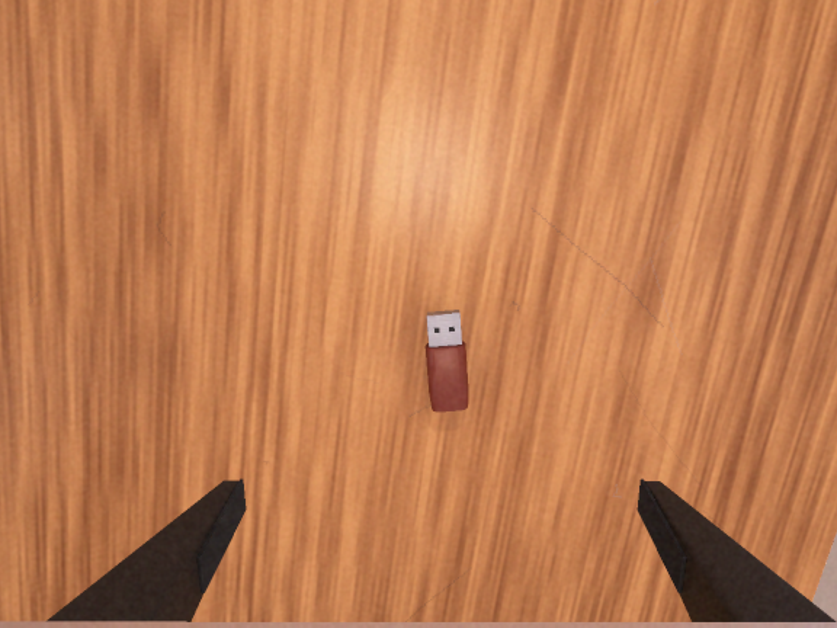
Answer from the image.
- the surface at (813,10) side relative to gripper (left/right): Right.
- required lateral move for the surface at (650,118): Right.
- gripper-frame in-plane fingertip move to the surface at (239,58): 2.6 inches to the left and 3.9 inches up.
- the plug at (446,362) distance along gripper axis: 3.2 inches.
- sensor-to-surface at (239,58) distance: 7.7 inches.
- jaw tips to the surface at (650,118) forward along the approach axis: 3.7 inches.
